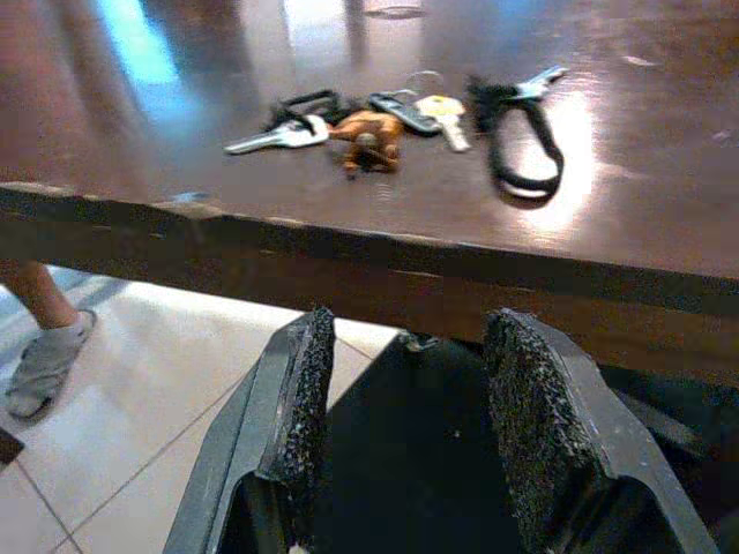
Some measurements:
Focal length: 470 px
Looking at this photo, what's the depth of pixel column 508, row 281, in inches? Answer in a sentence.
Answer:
The depth of pixel column 508, row 281 is 6.7 inches.
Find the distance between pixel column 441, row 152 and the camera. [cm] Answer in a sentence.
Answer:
Pixel column 441, row 152 has a depth from the camera of 20.8 centimetres.
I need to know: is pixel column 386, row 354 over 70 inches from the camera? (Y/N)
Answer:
N
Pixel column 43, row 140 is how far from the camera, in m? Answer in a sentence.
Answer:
Pixel column 43, row 140 appears at a camera distance of 0.244 metres.
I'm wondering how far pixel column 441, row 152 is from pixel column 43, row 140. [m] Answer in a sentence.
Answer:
The estimated distance from pixel column 441, row 152 to pixel column 43, row 140 is 0.205 metres.
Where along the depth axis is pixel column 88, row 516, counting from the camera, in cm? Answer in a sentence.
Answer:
Pixel column 88, row 516 lies at roughly 82.8 centimetres from the camera.
